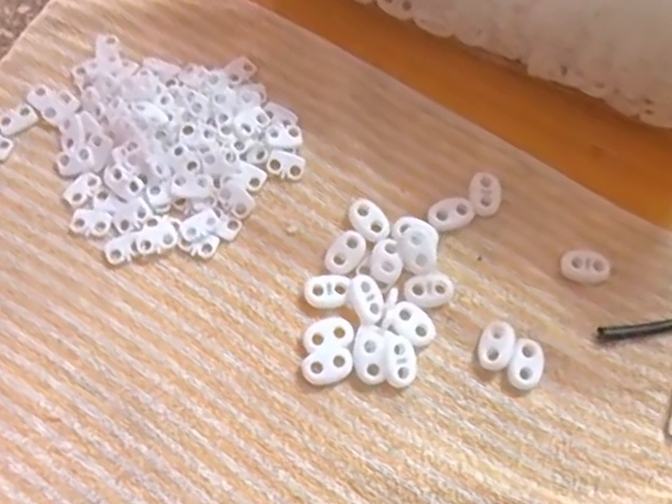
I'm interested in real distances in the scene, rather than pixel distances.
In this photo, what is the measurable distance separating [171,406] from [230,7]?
210 mm

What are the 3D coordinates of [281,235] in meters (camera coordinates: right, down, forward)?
(-0.026, -0.008, 0.327)

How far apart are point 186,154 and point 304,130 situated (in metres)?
0.059

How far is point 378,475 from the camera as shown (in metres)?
0.292

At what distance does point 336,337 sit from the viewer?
0.307 m

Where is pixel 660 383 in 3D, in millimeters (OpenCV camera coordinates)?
(145, 59, 308)

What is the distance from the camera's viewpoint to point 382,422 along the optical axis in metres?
0.301

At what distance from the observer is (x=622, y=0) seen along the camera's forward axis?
27.4cm

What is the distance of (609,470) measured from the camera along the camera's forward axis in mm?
297

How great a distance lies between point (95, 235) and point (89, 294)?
1.13 inches

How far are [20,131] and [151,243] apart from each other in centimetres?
9.3

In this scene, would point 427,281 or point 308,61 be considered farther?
point 308,61

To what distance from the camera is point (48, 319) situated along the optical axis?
12.15 inches

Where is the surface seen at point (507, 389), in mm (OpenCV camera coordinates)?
(76, 61, 307)

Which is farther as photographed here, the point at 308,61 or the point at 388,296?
the point at 308,61

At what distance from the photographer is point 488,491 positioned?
28.8 centimetres

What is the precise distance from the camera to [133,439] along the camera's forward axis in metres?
0.294

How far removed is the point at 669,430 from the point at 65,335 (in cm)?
26.9

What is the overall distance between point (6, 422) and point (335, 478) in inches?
5.58

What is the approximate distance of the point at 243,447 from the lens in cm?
29.5
